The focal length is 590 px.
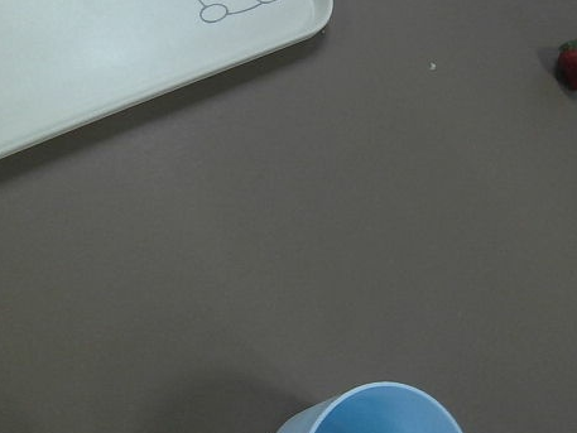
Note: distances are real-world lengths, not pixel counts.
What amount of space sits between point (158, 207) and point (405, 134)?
16.9 cm

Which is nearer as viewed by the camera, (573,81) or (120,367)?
(120,367)

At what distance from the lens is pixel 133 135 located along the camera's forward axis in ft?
1.066

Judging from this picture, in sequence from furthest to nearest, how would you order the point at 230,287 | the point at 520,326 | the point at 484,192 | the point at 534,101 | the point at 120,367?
1. the point at 534,101
2. the point at 484,192
3. the point at 520,326
4. the point at 230,287
5. the point at 120,367

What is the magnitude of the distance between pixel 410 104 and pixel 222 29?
0.133m

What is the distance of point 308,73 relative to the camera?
374 millimetres

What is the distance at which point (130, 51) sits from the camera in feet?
1.109

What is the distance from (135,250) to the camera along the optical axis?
1.004ft

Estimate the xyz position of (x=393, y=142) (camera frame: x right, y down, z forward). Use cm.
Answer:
(6.8, -4.8, 37.9)

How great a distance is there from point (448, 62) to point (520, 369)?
0.213 metres

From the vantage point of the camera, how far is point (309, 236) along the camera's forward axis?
0.339 m

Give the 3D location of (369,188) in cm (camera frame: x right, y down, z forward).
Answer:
(5.0, -1.7, 36.2)

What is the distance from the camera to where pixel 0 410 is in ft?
0.872

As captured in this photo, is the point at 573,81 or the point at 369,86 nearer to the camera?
the point at 369,86

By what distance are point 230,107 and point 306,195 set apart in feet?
0.226

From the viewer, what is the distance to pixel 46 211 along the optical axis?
0.979ft

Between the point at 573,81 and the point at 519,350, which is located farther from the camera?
the point at 573,81

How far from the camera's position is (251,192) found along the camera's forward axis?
0.337 meters

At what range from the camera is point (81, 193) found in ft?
1.005

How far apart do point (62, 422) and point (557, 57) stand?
1.386 ft

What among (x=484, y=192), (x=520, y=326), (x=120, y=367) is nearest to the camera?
(x=120, y=367)

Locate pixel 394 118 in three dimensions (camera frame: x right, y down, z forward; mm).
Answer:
(70, -65, 385)

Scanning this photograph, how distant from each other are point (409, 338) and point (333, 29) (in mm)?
207
